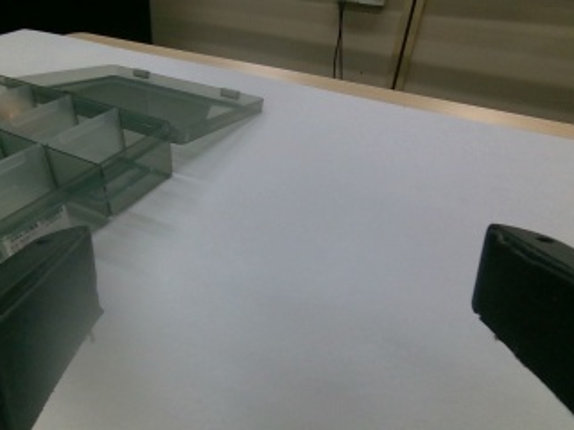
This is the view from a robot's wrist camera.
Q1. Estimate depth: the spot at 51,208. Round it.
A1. 18 centimetres

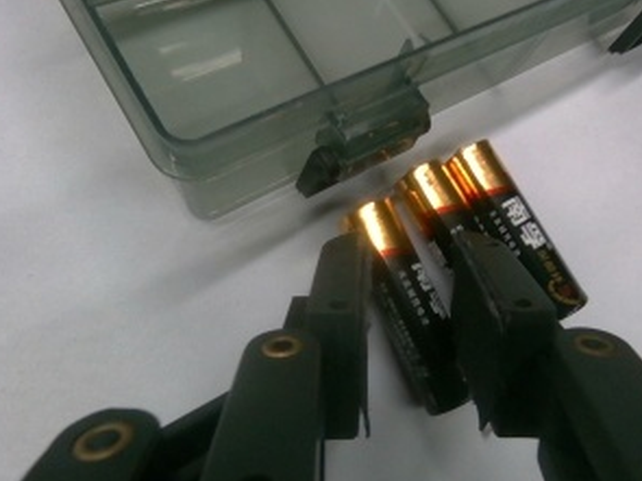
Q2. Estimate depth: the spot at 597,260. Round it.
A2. 13 centimetres

